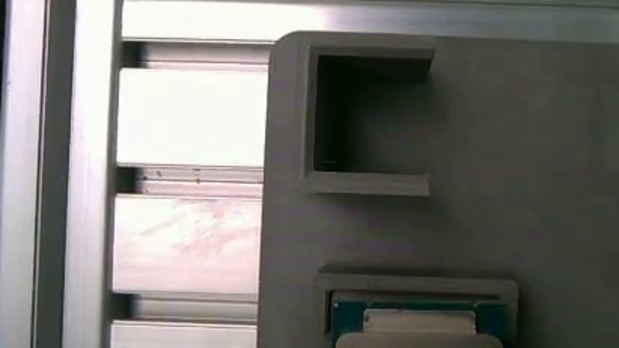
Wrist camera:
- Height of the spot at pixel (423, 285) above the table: 17 millimeters.
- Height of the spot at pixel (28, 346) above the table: 0 millimeters.
